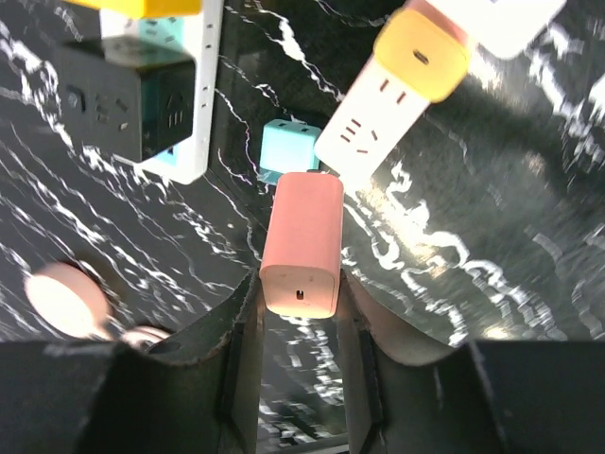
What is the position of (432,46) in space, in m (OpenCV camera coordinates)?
(0.058, -0.085, 0.169)

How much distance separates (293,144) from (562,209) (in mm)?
193

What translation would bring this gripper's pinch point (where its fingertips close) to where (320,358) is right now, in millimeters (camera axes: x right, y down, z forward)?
(18, 121, 257)

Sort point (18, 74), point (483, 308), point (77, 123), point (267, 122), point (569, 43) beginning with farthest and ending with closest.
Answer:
point (18, 74), point (483, 308), point (267, 122), point (77, 123), point (569, 43)

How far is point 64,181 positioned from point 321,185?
0.367m

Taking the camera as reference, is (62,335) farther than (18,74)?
Yes

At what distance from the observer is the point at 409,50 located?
17.3 cm

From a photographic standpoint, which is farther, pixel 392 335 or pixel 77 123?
pixel 77 123

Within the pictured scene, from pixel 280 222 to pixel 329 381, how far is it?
34.1 cm

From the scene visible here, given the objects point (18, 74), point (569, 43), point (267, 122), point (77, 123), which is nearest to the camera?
point (569, 43)

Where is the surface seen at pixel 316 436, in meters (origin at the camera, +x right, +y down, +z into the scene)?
(0.013, 0.271, 0.486)

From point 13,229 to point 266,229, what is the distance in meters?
0.355

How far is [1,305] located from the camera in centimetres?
57.1

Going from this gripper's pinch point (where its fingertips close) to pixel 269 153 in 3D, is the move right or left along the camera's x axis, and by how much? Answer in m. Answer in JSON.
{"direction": "left", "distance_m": 0.025}

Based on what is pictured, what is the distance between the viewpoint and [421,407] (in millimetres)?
62

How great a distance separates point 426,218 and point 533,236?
7.7cm

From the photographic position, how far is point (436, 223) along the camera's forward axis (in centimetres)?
28.7

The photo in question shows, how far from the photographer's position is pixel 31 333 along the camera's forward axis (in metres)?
0.589

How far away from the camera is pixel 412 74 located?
178 mm

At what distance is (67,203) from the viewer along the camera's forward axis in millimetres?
408

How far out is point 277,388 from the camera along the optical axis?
45.8 cm

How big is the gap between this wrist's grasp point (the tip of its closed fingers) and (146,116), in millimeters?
147

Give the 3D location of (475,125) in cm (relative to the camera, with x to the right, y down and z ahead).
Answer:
(11.3, -7.0, 24.4)

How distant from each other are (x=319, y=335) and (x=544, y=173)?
25.3 cm

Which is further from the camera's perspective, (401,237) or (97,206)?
(97,206)

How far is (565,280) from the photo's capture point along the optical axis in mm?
278

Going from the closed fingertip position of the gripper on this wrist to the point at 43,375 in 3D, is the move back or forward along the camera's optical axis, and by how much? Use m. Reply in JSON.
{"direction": "back", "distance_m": 0.111}
